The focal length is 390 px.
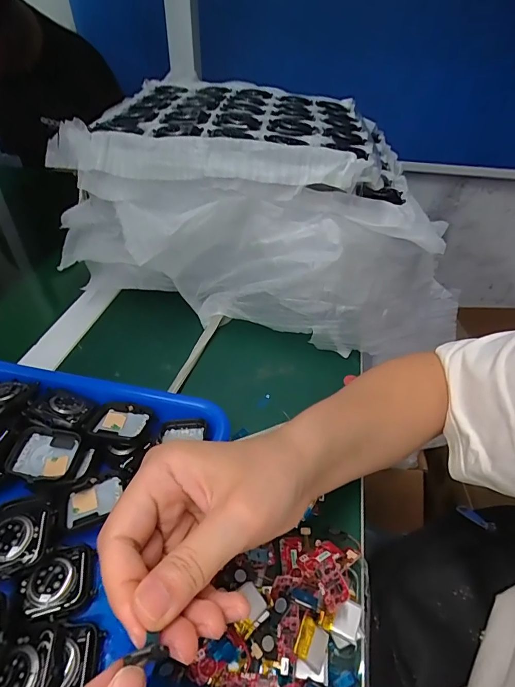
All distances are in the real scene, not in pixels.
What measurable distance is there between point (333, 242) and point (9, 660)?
35.9 cm

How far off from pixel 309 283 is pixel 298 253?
30 mm

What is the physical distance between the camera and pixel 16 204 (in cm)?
85.4

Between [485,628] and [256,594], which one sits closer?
[256,594]

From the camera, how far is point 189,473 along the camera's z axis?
0.18m

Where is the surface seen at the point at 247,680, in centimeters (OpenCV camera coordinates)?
(-0.5, 17.1, 19.8)

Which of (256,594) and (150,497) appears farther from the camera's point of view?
(256,594)

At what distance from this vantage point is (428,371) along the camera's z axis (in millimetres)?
319

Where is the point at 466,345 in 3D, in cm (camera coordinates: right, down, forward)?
(17.0, 0.2, 31.8)

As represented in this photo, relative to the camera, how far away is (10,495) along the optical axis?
0.27m

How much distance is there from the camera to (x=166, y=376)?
380 mm

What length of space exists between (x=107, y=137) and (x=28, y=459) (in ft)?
0.91

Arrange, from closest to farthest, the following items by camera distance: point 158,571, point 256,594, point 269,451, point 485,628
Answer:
point 158,571 < point 269,451 < point 256,594 < point 485,628

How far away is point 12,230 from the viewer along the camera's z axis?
851 mm

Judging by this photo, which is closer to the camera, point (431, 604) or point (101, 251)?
point (431, 604)

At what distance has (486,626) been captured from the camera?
1.005ft

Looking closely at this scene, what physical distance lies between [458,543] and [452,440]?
10.7cm

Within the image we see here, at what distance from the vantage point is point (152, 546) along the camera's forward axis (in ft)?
0.58

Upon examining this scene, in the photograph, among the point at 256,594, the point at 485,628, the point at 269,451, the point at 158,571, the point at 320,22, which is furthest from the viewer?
the point at 320,22

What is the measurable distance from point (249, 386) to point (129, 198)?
0.21 meters

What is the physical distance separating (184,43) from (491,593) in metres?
0.77

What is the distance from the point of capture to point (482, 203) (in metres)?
0.95

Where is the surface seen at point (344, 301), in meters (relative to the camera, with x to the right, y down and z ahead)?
(0.084, -0.041, 0.377)
